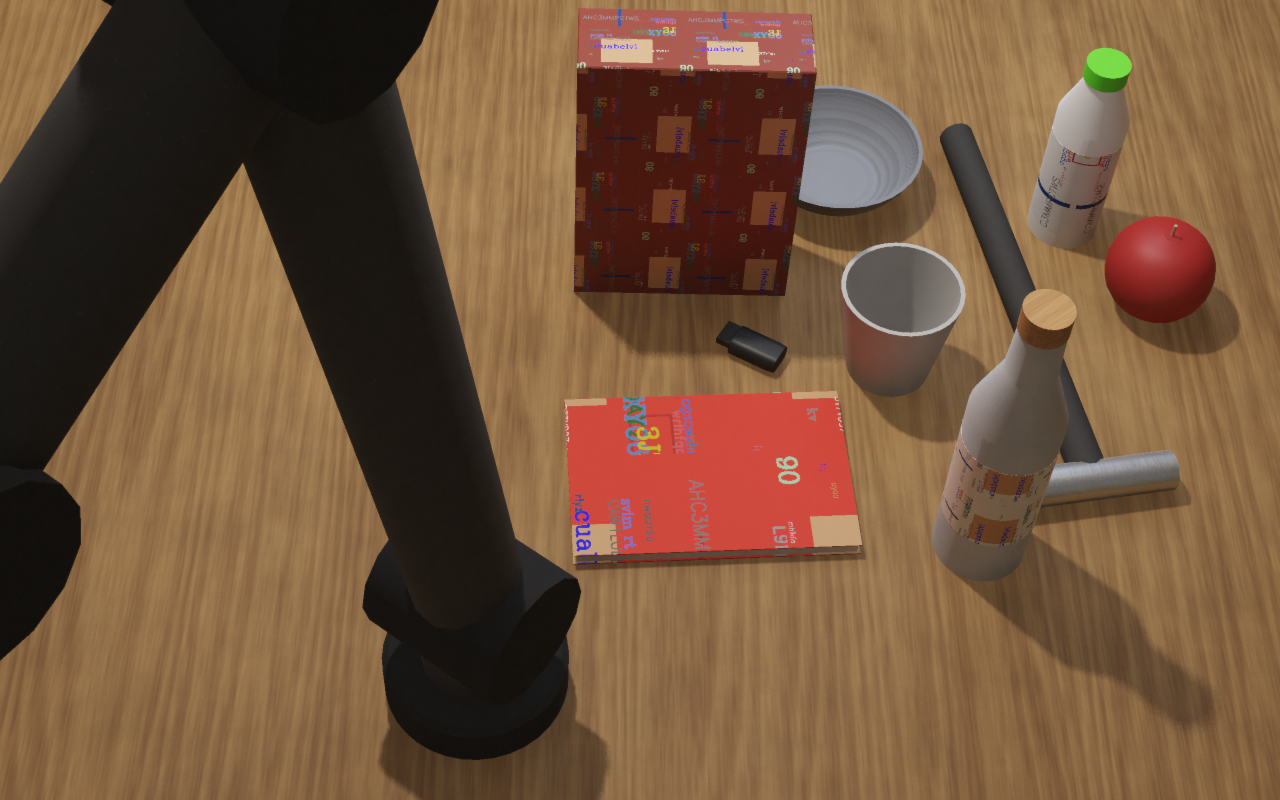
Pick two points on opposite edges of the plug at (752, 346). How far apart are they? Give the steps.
Real span ≈ 4.8 cm
Edges: (720, 332), (781, 360)
Span in the image = √((781 − 720)² + (360 − 332)²) = 67 px
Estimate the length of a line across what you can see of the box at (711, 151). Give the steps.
Real span ≈ 14.9 cm
Edges: (576, 149), (804, 154)
Span in the image = √((804 − 576)² + (154 − 149)²) = 228 px
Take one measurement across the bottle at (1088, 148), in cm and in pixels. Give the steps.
Real span ≈ 4.9 cm
Edges: (1049, 137), (1118, 158)
Span in the image = √((1118 − 1049)² + (158 − 137)²) = 72 px
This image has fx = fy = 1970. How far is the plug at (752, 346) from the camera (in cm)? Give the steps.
Depth = focal length × real span / span in the image = 1970 × 4.8 / 67 = 141.1 cm
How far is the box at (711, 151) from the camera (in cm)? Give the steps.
Depth = focal length × real span / span in the image = 1970 × 14.9 / 228 = 128.7 cm
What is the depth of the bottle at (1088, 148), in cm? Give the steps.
Depth = focal length × real span / span in the image = 1970 × 4.9 / 72 = 134.1 cm
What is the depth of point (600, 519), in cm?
126.0
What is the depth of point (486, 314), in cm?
137.6
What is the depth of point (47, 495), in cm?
68.6
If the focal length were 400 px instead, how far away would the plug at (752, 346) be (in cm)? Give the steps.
Depth = focal length × real span / span in the image = 400 × 4.8 / 67 = 28.7 cm
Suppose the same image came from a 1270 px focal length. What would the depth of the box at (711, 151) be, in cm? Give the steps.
Depth = focal length × real span / span in the image = 1270 × 14.9 / 228 = 83.0 cm
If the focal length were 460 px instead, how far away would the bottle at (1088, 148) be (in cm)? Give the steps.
Depth = focal length × real span / span in the image = 460 × 4.9 / 72 = 31.3 cm
